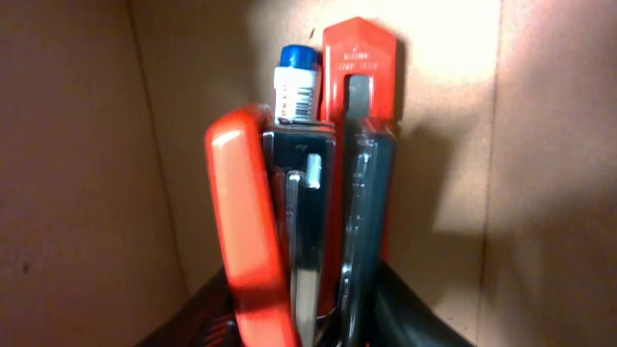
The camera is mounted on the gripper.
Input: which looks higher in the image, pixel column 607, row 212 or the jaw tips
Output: Pixel column 607, row 212
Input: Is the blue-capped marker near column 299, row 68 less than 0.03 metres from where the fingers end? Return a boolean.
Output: False
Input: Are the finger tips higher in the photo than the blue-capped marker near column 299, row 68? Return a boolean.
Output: False
